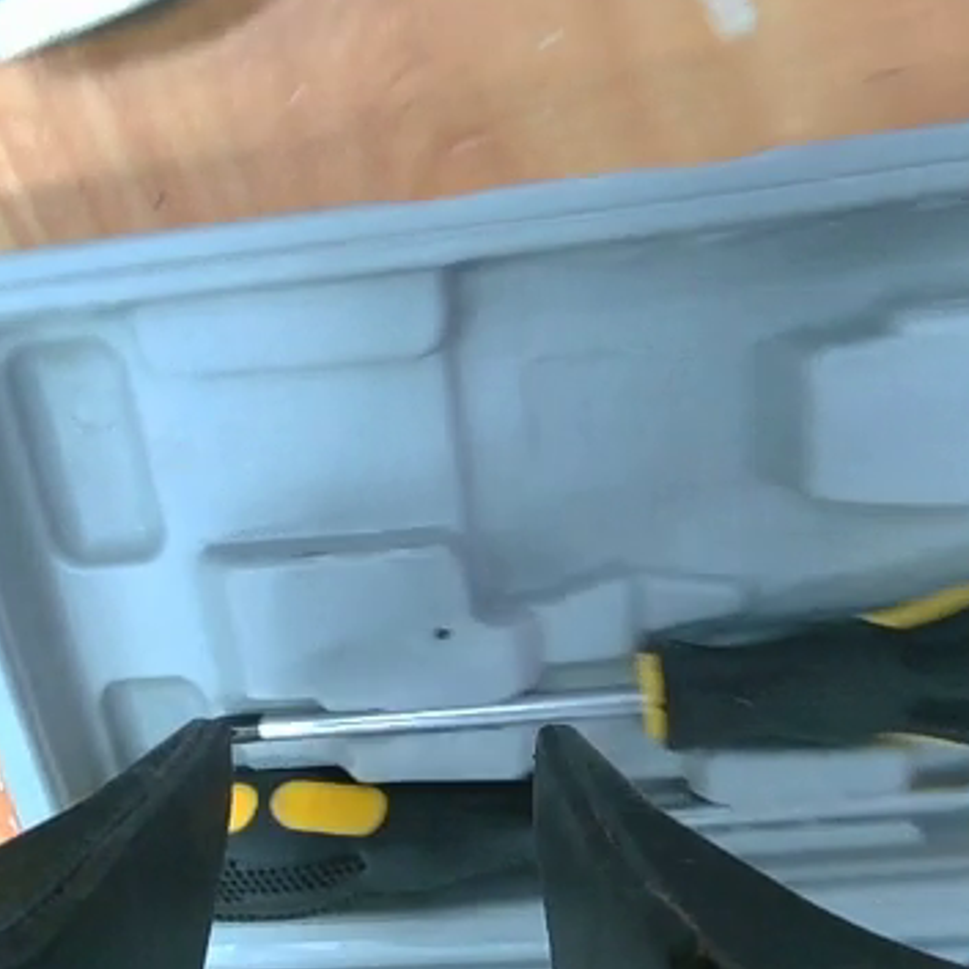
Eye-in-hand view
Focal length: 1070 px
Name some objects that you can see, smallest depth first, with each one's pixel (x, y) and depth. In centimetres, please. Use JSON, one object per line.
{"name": "silver metal object", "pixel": [577, 706], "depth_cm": 17.3}
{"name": "yellow and black tool", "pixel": [306, 841], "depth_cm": 17.7}
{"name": "black perforated object", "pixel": [322, 885], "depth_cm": 17.9}

